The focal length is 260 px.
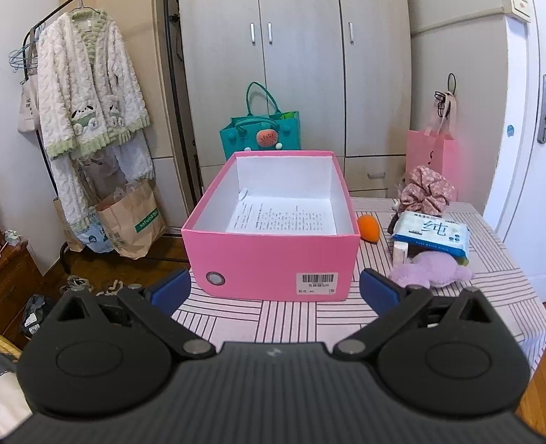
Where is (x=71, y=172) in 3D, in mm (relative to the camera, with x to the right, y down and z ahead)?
(-819, -188, 822)

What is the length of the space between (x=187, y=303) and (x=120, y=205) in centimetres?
97.4

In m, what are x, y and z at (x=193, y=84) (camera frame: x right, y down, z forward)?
(-0.354, -0.603, 1.011)

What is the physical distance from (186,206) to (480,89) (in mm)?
1518

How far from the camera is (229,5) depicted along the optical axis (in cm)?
82.3

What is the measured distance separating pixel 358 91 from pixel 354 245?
40.28 inches

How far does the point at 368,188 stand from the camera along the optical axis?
130.8 centimetres

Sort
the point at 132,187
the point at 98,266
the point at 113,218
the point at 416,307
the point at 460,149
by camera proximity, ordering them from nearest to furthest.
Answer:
the point at 416,307 → the point at 460,149 → the point at 113,218 → the point at 132,187 → the point at 98,266

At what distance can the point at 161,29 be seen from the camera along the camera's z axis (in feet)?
3.165

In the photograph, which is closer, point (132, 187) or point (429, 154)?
point (429, 154)

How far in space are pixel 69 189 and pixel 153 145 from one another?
21.88 inches

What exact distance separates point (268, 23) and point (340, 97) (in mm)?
463

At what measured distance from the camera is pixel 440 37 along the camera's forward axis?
2.253 ft

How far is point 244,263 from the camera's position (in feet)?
0.999

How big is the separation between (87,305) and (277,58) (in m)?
1.150

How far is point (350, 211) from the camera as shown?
324 mm

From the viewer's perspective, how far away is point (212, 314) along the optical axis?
1.061 ft

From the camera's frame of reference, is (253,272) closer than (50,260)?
Yes

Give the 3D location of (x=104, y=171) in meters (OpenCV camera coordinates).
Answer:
(-0.998, -0.288, 1.308)

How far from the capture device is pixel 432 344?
0.055 meters

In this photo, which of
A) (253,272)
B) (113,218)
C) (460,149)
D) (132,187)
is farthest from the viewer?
(132,187)

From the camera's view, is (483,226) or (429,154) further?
(429,154)

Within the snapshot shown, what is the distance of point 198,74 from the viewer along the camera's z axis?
3.239 ft
